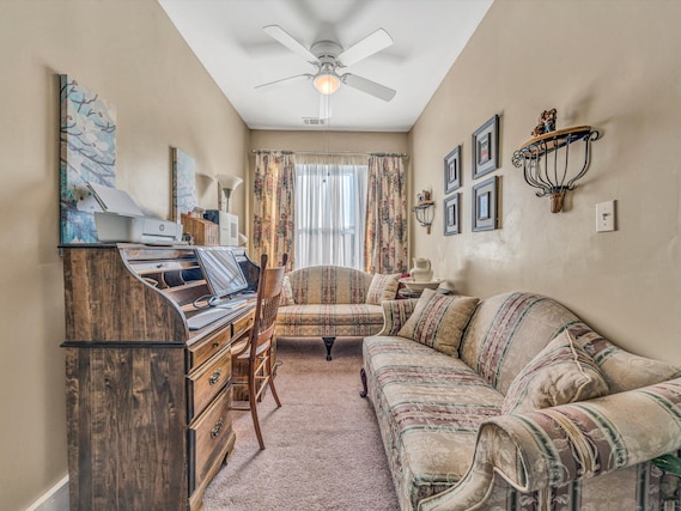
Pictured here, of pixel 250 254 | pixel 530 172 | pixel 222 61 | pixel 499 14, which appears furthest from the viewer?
pixel 250 254

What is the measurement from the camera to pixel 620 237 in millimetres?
1222

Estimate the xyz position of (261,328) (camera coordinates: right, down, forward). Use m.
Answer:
(-0.48, 0.44, 1.90)

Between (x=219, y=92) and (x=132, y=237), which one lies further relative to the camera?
(x=219, y=92)

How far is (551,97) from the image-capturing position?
1.61 metres

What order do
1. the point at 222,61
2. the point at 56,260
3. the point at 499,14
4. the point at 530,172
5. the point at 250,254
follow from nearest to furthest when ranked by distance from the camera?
the point at 56,260
the point at 530,172
the point at 499,14
the point at 222,61
the point at 250,254

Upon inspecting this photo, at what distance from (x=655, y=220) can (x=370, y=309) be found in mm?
2746

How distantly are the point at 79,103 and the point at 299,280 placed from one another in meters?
2.90

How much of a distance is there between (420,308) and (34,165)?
7.38 ft

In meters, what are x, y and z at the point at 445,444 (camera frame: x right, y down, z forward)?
(0.37, 0.66, 1.11)

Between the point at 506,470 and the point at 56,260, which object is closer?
the point at 506,470

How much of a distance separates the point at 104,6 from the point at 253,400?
2271mm

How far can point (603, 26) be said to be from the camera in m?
1.29

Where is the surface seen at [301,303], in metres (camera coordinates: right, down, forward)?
(-0.50, 0.61, 3.98)

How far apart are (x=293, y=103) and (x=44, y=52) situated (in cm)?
257

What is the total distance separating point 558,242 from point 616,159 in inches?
17.9

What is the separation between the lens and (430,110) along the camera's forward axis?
3589 millimetres

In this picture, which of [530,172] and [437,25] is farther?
[437,25]

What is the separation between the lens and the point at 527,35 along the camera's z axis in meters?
1.80

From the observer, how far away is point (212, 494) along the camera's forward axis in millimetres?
1513

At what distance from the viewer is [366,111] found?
384cm

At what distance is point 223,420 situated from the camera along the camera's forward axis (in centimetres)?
162

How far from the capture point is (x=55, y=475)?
1.34 m
